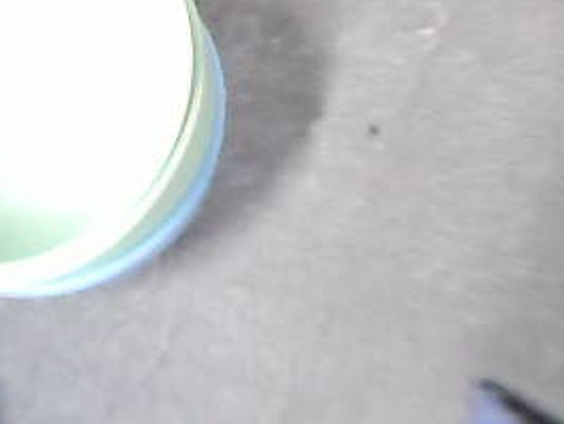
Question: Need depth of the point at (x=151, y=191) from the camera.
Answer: 0.290 m

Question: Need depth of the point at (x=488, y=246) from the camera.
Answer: 0.370 m

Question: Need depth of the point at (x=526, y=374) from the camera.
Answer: 0.355 m

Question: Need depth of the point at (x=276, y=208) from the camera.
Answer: 0.385 m

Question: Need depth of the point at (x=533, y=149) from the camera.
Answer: 0.379 m

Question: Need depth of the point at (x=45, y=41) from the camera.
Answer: 0.353 m

